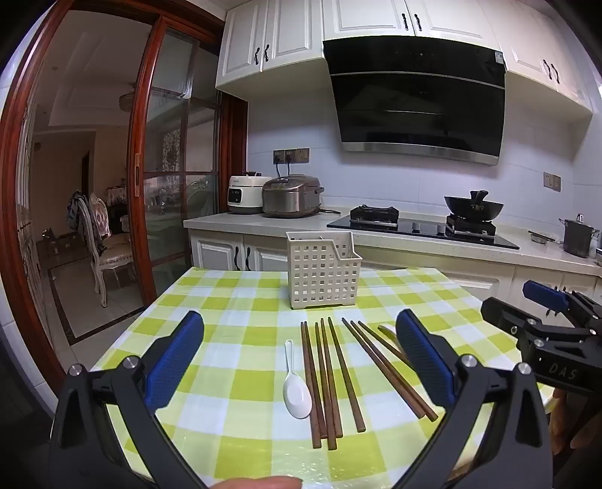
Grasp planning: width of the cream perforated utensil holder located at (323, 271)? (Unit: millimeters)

146mm

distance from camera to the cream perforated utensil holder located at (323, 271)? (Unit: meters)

0.454m

